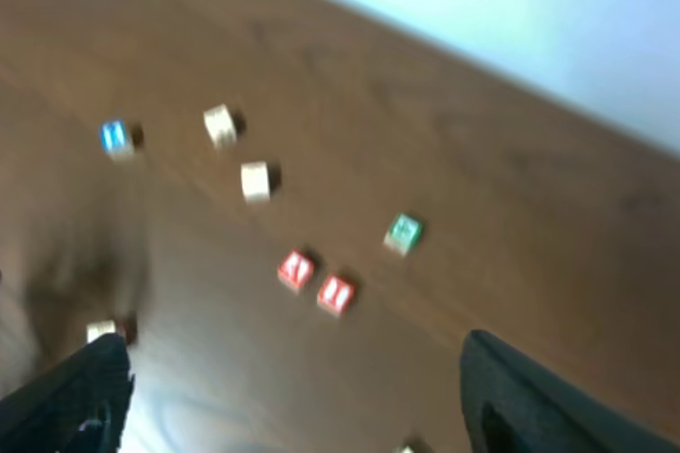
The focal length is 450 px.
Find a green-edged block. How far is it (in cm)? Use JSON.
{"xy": [405, 232], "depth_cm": 50.4}
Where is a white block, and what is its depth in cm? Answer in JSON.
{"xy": [254, 171], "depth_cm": 53.7}
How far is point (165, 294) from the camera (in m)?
0.53
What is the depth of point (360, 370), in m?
0.49
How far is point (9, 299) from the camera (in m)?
0.54
